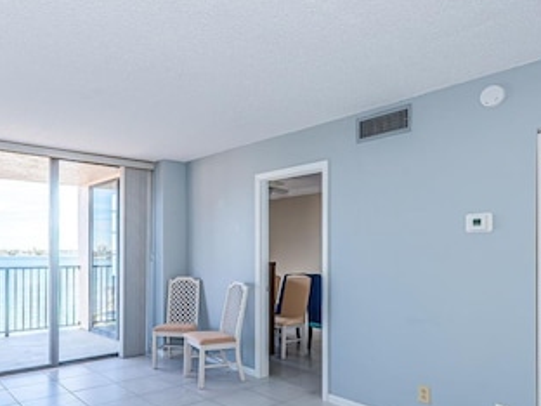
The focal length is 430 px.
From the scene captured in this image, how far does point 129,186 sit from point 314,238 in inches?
155

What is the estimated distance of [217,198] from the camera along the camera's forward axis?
5059mm

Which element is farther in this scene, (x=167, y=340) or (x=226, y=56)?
(x=167, y=340)

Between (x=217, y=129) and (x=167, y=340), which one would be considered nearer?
(x=217, y=129)

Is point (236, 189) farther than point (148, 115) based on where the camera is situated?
Yes

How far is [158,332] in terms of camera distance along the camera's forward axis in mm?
4458

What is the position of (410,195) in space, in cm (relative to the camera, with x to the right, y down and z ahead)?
(98, -3, 341)

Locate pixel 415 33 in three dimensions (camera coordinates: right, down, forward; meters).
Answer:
(0.71, -0.85, 2.51)

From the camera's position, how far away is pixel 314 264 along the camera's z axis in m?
8.07

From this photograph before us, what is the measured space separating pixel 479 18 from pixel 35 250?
599 cm

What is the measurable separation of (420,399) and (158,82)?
9.54 feet

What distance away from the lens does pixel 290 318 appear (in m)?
5.40

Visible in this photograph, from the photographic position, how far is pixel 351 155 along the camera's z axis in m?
3.81

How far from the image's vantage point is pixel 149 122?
3.75 m

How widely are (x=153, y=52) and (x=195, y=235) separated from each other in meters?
3.15

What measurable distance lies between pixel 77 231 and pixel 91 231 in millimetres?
711

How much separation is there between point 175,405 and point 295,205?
527cm

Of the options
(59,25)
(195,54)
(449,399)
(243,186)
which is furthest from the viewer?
(243,186)

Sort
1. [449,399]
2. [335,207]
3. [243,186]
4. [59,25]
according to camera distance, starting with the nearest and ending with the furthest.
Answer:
1. [59,25]
2. [449,399]
3. [335,207]
4. [243,186]

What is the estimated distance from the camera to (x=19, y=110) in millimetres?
3230

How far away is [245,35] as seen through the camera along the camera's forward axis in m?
2.37

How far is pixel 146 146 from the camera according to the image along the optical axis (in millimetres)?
4593

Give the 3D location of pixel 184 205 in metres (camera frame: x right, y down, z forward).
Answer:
(-1.15, 0.06, 5.47)
